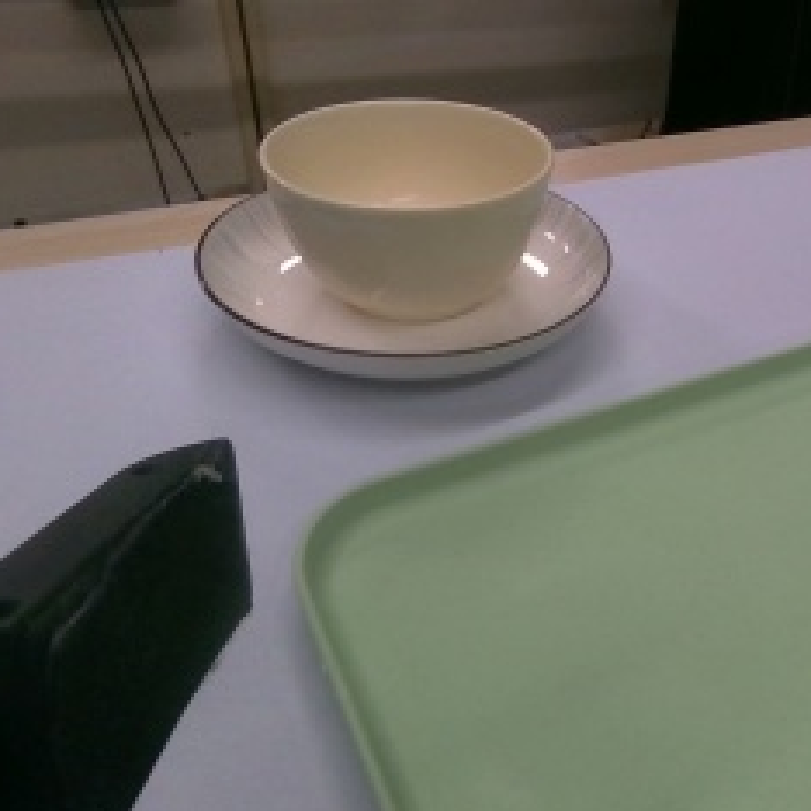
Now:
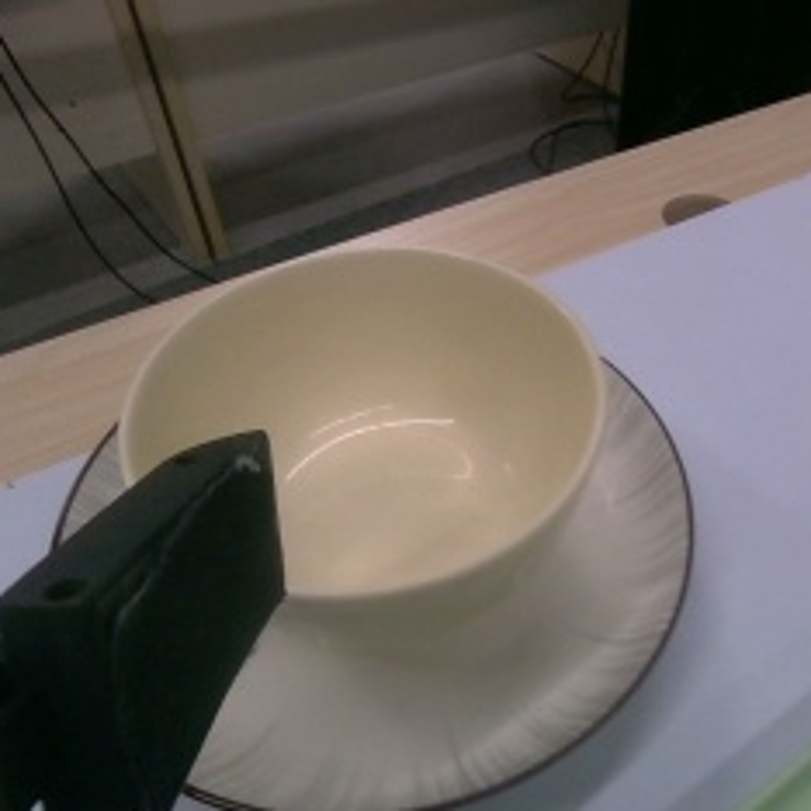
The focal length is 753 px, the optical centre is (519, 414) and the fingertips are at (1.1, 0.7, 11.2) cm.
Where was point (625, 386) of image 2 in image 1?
[579, 208]
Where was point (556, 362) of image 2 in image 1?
[526, 158]
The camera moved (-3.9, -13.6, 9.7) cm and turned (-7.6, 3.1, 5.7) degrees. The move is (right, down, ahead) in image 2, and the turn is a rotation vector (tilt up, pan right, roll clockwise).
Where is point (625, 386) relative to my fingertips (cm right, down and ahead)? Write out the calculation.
In image 1: (579, 208)
Lens distortion: small
With the camera's turn undone = (579, 208) rotated by (7.6, -3.1, -5.7) degrees = (513, 93)
Parallax in y = 93 − 386 = -293 px
Pixels from centre = 93 − 414 = -321 px
Depth = (focal length × move down − pixels from centre × move ahead) / parallax = (753 × (-13.6) − (-321) × 9.7) / (-293) = (-10240.8 − (-3113.7)) / (-293) = -7127.1 / (-293) = 24.3 cm
Right of the camera = (x − centre x) × depth / focal length = (625 − 519) × 24.3 / 753 = 3.4 cm
Down from the camera = (y − centre y) × depth / focal length = (386 − 414) × 24.3 / 753 = -0.9 cm
From the fingertips = (right, down, depth) − fingertips = (3.4, -0.9, 24.3) − (1.1, 0.7, 11.2) = (2.3, -1.6, 13.1) cm
Would closing now pinch that exact spot? no
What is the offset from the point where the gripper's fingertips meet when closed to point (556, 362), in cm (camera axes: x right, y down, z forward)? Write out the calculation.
In image 1: (526, 158)
Lens distortion: small
With the camera's turn undone = (526, 158) rotated by (7.6, -3.1, -5.7) degrees = (452, 43)
Parallax in y = 43 − 362 = -319 px
Pixels from centre = 43 − 414 = -371 px
Depth = (focal length × move down − pixels from centre × move ahead) / parallax = (753 × (-13.6) − (-371) × 9.7) / (-319) = (-10240.8 − (-3598.7)) / (-319) = -6642.1 / (-319) = 20.8 cm
Right of the camera = (x − centre x) × depth / focal length = (556 − 519) × 20.8 / 753 = 1.0 cm
Down from the camera = (y − centre y) × depth / focal length = (362 − 414) × 20.8 / 753 = -1.4 cm
From the fingertips = (right, down, depth) − fingertips = (1.0, -1.4, 20.8) − (1.1, 0.7, 11.2) = (-0.1, -2.1, 9.6) cm
Would closing now pinch that exact spot? no
